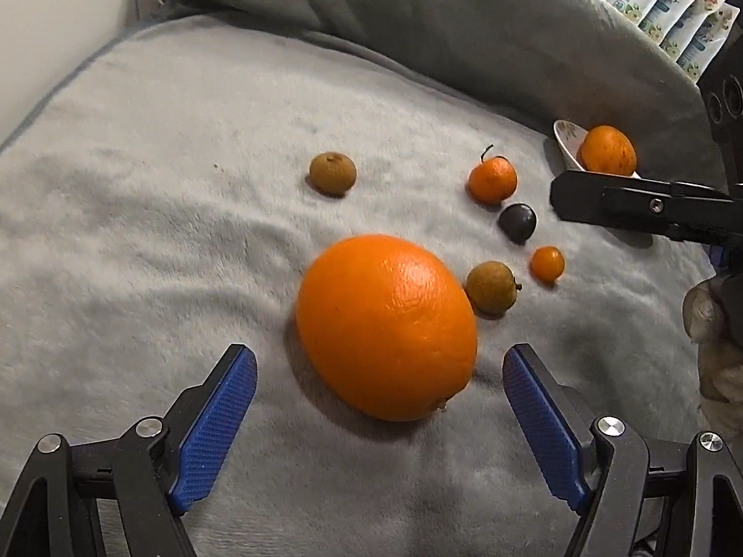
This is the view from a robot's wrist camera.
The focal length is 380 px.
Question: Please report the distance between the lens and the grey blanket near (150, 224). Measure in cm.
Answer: 15.8 centimetres

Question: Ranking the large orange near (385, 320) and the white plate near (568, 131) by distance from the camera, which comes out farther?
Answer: The white plate

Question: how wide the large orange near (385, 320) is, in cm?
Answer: 5.8 centimetres

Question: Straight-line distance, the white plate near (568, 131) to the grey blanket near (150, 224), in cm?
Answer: 45.2 centimetres

